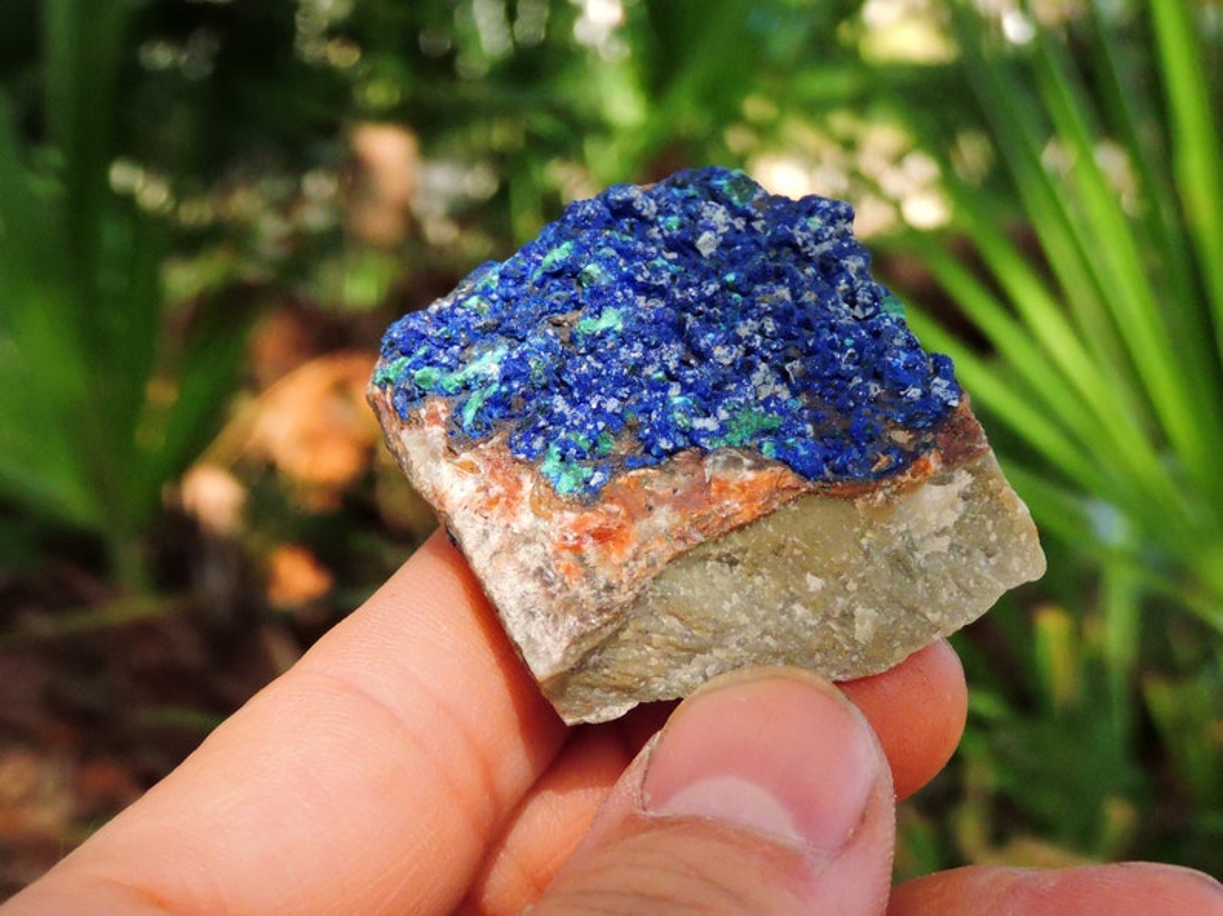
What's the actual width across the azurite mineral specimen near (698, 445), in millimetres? 45
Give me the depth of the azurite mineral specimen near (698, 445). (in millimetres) 111
